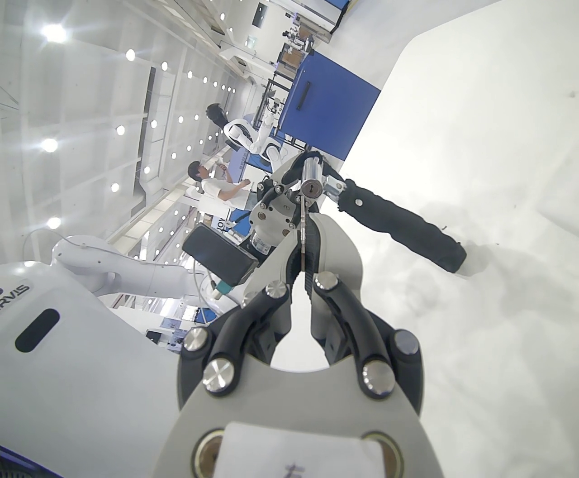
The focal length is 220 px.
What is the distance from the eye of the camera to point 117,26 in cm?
317.5

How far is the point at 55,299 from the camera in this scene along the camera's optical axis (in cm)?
29.9

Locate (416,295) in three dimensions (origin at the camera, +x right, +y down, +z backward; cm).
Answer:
(18.4, 9.6, -31.6)

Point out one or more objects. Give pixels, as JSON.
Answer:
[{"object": "keyhole", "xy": [311, 188]}]

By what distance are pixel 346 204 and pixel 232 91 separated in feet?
24.501

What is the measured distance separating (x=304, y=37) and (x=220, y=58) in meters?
2.790

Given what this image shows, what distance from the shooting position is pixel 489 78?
1.031ft

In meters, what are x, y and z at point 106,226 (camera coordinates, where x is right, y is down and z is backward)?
(-3.938, -0.060, -4.518)

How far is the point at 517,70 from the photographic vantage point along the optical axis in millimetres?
273

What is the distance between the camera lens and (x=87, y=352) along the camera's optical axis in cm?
29.7

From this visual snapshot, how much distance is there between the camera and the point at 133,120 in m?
4.294

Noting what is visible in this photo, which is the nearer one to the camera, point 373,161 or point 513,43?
point 513,43

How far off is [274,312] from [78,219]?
5439mm

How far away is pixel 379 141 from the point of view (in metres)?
0.568

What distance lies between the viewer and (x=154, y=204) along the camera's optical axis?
5.590 metres

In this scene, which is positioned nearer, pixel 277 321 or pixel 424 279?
pixel 277 321

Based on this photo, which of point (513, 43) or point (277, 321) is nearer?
point (277, 321)

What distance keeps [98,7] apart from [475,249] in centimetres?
513.6
